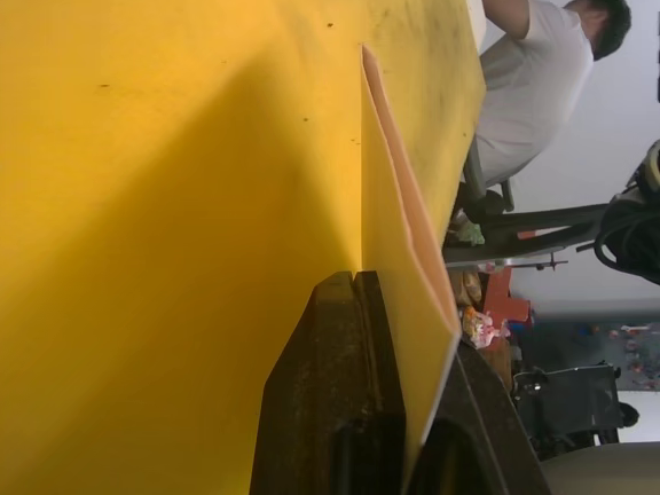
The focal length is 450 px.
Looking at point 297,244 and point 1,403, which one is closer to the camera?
point 1,403

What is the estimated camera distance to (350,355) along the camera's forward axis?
0.209 ft

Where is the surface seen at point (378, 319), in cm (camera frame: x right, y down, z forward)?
(0.8, 1.1, 7.1)

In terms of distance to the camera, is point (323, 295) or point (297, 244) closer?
point (323, 295)

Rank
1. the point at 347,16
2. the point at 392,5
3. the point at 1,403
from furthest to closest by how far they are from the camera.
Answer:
1. the point at 392,5
2. the point at 347,16
3. the point at 1,403

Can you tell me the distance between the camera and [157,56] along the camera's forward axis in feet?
0.28

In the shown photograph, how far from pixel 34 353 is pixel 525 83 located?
114.3cm

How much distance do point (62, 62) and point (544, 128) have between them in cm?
113.5

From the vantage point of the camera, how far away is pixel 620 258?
0.35m

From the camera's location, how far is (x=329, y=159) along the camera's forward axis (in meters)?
0.13

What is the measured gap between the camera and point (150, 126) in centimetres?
8.3

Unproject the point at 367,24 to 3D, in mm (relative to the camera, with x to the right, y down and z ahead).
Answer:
(14, -85, 170)

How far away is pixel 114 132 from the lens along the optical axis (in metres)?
0.08

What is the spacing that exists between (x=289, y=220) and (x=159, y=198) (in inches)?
1.40

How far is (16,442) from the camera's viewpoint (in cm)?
6.3

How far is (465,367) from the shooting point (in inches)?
2.56

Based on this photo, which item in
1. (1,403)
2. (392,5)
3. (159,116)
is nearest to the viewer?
(1,403)

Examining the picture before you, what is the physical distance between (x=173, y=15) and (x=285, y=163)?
4.0 cm

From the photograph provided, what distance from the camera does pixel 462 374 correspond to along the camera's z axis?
63mm

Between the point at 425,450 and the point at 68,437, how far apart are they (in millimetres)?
53

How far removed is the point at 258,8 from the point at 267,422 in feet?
0.33

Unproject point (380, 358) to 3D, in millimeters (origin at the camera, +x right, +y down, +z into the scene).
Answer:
(7, 16, 65)

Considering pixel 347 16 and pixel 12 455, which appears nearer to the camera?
pixel 12 455
